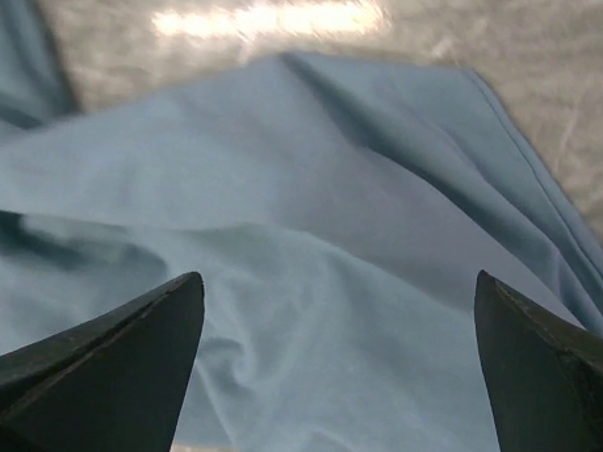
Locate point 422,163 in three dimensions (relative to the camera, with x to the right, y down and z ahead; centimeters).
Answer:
(5.1, -2.6, 21.1)

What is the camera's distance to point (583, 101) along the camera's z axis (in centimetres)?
19.1

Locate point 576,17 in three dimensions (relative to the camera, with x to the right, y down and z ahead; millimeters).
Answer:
(104, -79, 185)

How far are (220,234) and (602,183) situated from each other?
166 millimetres

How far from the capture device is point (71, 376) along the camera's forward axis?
86 mm

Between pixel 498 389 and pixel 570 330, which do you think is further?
pixel 498 389

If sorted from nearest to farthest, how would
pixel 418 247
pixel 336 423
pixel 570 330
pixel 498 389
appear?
pixel 570 330, pixel 498 389, pixel 418 247, pixel 336 423

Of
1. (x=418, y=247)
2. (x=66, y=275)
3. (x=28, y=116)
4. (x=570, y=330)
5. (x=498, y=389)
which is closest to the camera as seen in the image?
(x=570, y=330)

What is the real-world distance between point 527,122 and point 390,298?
0.091 meters

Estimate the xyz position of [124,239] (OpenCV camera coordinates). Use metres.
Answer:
(-0.087, 0.007, 0.264)

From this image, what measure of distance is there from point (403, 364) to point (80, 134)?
0.561 ft

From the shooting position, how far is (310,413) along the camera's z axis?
22.7cm

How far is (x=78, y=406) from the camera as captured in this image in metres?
0.088

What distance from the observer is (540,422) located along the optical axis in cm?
9.0

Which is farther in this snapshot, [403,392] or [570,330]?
[403,392]

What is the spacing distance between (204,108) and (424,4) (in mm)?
100

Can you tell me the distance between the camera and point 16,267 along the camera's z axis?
0.256 metres

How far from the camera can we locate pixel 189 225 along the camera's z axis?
0.213m

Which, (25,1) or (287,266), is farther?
(25,1)

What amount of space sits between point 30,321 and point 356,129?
7.14 inches

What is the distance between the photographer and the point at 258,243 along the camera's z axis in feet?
0.773

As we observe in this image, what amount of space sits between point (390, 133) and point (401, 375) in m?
0.101

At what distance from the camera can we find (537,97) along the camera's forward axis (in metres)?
0.197
